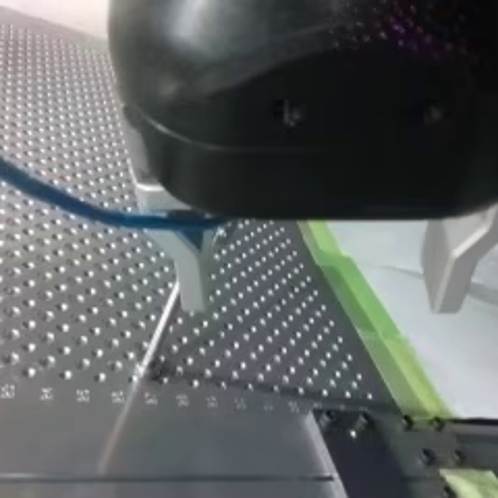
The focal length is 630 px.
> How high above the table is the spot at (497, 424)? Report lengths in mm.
about 0 millimeters
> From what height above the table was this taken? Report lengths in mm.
about 275 millimeters
